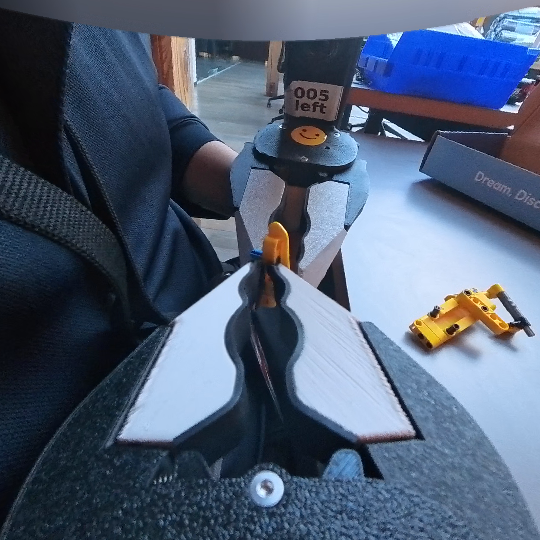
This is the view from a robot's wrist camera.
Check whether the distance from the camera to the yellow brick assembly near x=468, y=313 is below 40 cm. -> Yes
